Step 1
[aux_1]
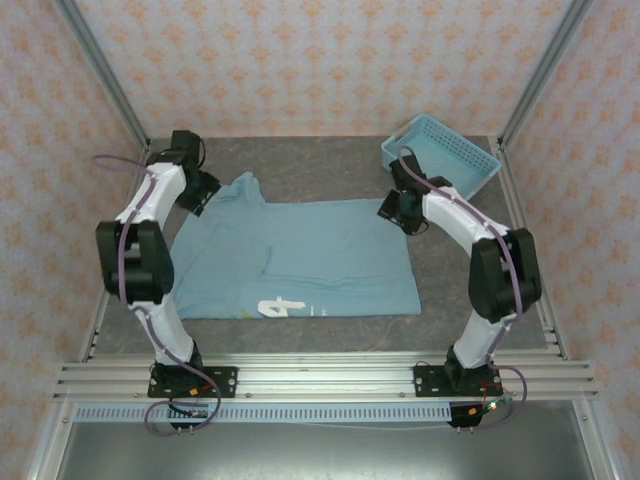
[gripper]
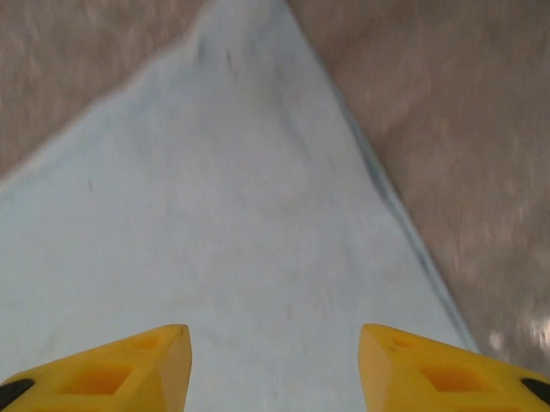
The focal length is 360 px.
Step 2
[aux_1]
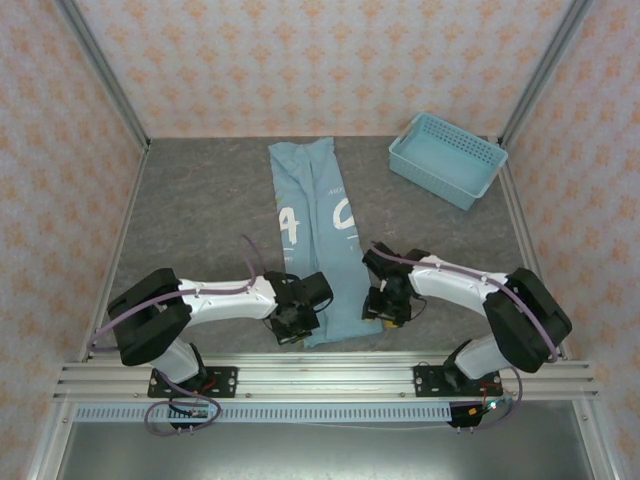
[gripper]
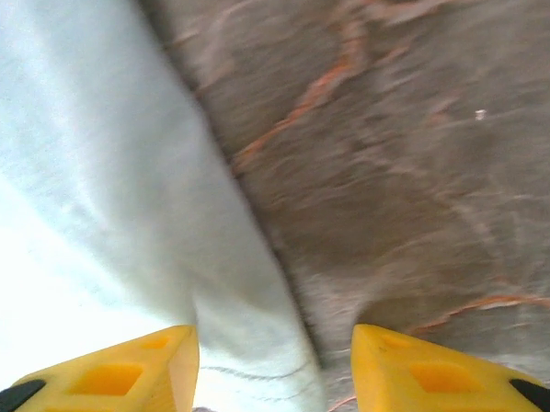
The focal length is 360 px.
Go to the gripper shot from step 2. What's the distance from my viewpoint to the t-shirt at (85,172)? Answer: 78 mm, roughly.
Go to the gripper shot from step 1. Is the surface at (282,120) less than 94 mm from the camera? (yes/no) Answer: no
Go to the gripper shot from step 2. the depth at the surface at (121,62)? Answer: Approximately 63 mm.
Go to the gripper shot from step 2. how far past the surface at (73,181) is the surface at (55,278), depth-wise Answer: Looks like 23 mm.
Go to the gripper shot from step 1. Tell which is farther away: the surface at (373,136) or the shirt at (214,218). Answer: The shirt at (214,218) is more distant.
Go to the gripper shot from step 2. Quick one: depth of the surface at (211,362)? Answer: That's 107 mm.
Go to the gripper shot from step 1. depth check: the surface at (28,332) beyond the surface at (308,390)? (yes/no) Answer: yes
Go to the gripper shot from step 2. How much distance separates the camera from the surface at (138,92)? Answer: I'd estimate 65 mm.
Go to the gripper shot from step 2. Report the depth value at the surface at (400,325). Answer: I'd estimate 89 mm.
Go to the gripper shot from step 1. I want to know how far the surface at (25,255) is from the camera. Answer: About 215 mm from the camera.
